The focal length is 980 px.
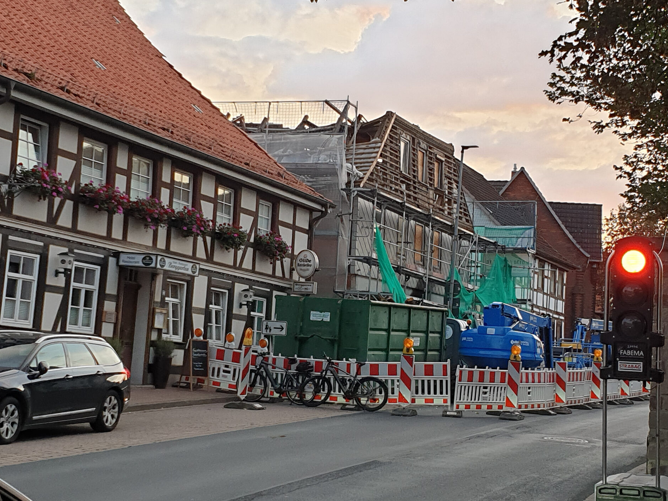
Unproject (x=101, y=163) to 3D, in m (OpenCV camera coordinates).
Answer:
(-5.24, -1.97, 22.32)

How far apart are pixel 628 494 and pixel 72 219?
1625 cm

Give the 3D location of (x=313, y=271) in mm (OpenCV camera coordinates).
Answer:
(-625, 644, 29376)

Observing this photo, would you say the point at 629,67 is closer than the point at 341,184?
Yes

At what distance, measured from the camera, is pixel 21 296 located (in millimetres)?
20122

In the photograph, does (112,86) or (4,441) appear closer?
(4,441)

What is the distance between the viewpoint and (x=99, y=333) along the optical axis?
22.3 metres

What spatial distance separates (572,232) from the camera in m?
69.9

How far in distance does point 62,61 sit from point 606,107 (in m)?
14.1

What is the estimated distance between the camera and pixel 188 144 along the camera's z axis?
2510 cm

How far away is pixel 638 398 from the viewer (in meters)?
32.9

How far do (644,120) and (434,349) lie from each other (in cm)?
1317

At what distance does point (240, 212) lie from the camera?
90.4 ft

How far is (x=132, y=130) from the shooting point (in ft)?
74.1

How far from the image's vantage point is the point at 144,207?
23035mm

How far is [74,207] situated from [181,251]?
4.23 metres

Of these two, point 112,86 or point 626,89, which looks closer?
point 626,89

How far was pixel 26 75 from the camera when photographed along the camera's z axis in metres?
20.0

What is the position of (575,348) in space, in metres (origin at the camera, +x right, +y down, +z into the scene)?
(9.61, 3.89, 38.43)

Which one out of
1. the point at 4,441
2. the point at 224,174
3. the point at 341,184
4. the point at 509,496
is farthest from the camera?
the point at 341,184

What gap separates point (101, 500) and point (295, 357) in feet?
42.3

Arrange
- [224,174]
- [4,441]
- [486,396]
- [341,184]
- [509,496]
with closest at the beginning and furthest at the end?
[509,496], [4,441], [486,396], [224,174], [341,184]

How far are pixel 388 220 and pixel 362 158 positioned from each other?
8.83 feet
